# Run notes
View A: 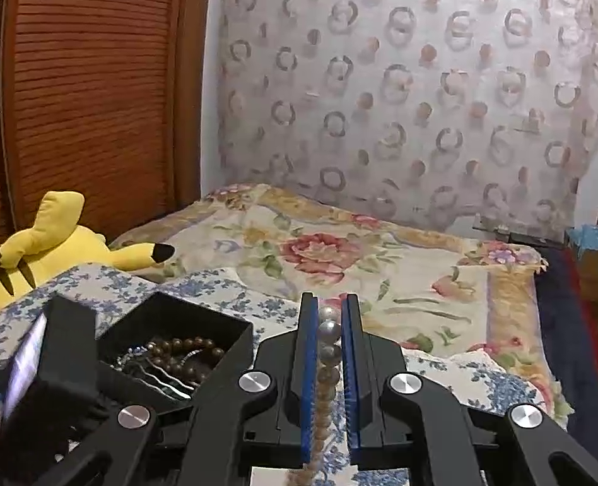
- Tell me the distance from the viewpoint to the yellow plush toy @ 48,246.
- 0.71 m
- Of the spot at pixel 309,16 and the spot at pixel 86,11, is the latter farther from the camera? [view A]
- nope
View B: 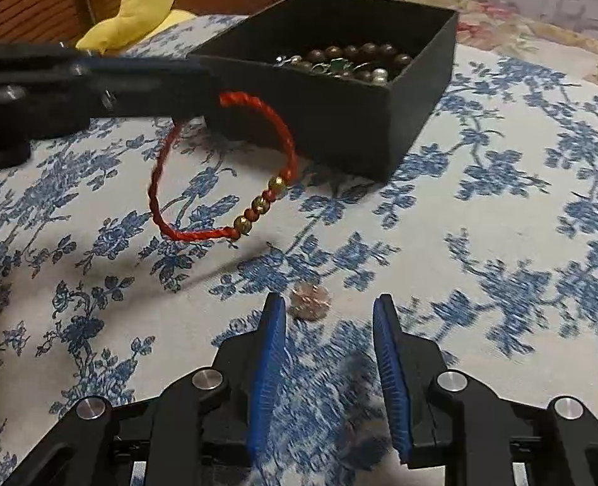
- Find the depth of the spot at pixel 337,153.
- 0.19 m
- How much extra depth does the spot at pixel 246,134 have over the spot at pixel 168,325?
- 0.07 m
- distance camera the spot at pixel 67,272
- 0.18 m
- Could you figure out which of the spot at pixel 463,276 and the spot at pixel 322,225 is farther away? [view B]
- the spot at pixel 322,225
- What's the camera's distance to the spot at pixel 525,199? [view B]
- 0.17 m
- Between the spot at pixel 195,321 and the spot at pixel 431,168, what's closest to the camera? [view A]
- the spot at pixel 195,321
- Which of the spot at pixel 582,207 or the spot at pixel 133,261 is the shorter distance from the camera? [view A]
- the spot at pixel 133,261
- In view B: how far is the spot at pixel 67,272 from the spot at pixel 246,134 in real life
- 0.13 m
